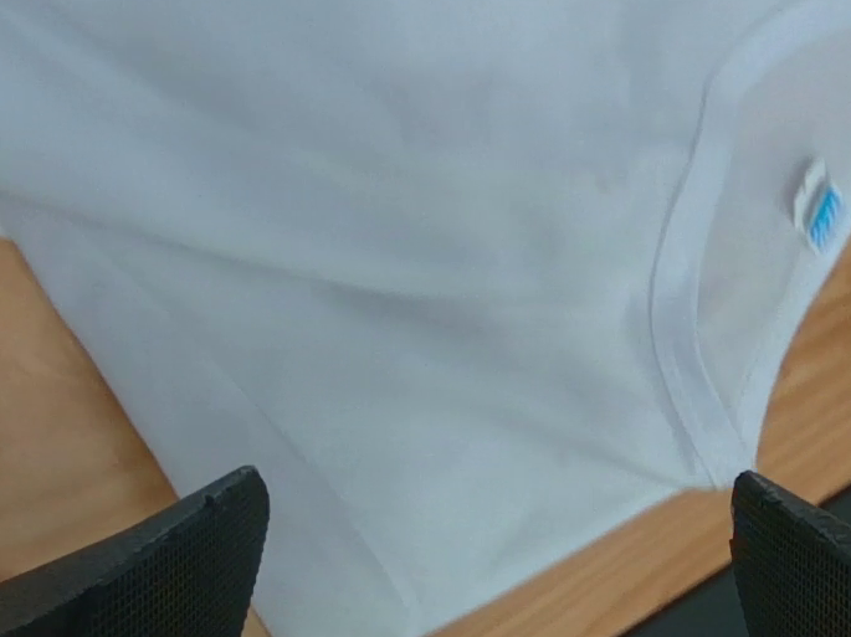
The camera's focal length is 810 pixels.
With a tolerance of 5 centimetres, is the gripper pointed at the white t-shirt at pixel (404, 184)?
yes

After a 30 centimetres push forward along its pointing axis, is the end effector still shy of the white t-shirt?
no

